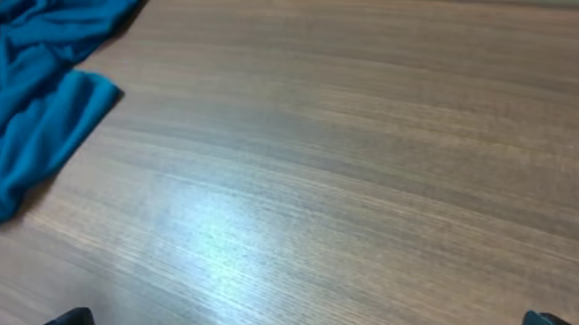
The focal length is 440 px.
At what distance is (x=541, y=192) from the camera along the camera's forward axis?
33.1 cm

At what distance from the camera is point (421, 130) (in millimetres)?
396

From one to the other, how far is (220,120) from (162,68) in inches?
5.51

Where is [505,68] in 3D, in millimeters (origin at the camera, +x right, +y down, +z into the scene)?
(203, -89, 399)

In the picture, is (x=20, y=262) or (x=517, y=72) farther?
(x=20, y=262)

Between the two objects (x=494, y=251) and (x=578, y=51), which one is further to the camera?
(x=578, y=51)

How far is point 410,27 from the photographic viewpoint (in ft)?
1.521

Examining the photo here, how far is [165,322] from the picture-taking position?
15.13 inches

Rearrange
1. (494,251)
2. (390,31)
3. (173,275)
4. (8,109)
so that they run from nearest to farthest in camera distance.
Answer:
(494,251) → (173,275) → (390,31) → (8,109)

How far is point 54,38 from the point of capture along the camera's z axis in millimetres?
623

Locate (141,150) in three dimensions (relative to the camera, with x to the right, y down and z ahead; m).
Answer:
(-0.166, -0.013, 0.506)

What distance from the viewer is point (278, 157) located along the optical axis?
1.430 feet

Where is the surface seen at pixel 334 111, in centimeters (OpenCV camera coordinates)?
(4.6, -5.1, 44.1)

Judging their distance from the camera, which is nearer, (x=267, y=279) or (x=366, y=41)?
(x=267, y=279)

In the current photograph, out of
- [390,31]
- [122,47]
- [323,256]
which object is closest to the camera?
[323,256]

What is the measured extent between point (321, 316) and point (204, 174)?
0.637 ft

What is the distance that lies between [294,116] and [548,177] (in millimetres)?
241

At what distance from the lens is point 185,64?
558mm

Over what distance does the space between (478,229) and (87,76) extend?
0.508 meters

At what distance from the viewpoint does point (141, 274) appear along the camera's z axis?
1.376 feet

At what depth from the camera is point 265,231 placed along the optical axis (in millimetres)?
397

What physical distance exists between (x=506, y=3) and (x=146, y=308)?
0.457 m

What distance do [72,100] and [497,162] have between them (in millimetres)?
494
